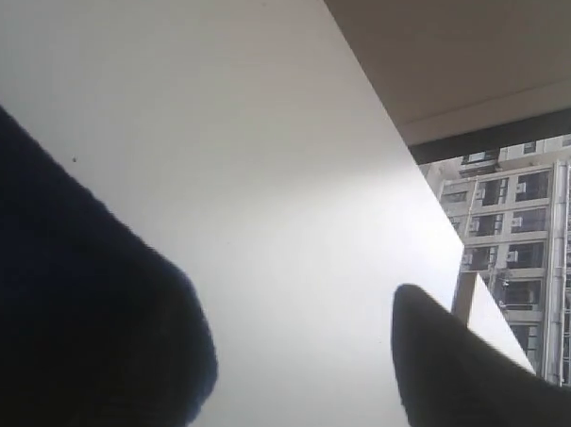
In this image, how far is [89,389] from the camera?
2.81 inches

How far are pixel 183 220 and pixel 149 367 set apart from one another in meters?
0.213

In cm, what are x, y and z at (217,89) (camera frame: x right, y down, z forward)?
(-4.9, -9.0, 33.3)

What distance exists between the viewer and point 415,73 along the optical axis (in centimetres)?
91.2

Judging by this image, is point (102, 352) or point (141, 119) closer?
point (102, 352)

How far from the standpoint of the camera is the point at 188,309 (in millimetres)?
113

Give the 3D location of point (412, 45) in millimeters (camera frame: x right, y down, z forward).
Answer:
(236, -311, 853)

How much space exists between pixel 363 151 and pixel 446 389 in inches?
15.61

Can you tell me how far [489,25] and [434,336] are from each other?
32.51 inches

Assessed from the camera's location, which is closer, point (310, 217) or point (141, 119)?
point (141, 119)

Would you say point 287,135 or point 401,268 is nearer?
point 287,135

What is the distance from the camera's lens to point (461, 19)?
2.554ft

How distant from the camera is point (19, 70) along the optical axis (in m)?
0.235

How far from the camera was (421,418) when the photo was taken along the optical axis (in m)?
0.098

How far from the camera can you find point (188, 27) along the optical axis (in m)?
0.321

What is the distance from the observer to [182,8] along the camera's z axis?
12.58 inches

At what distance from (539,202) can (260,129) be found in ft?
10.169
